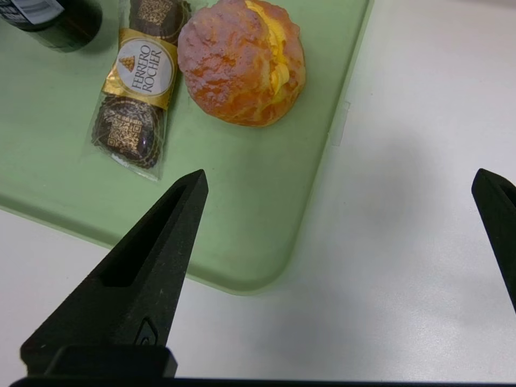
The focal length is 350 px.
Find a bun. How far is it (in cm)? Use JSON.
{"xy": [241, 61], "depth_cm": 18.7}
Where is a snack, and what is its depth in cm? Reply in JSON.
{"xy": [137, 91], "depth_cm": 21.8}
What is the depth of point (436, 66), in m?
0.228
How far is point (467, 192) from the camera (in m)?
0.216
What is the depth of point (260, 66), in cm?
19.1
